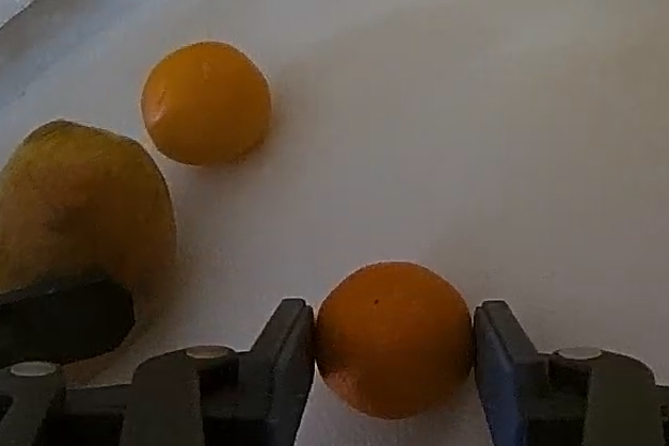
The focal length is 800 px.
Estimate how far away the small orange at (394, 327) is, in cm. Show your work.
True size ≈ 2.9 cm
Edge pixels: (394, 261), (394, 418)
Size in the image = 418 − 261 = 157 px
Distance from the camera = focal length × true size / size in the image = 800 × 2.9 / 157 = 14.8 cm
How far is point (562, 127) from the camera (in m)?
0.19
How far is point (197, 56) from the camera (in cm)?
20.5
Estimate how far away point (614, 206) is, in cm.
17.8
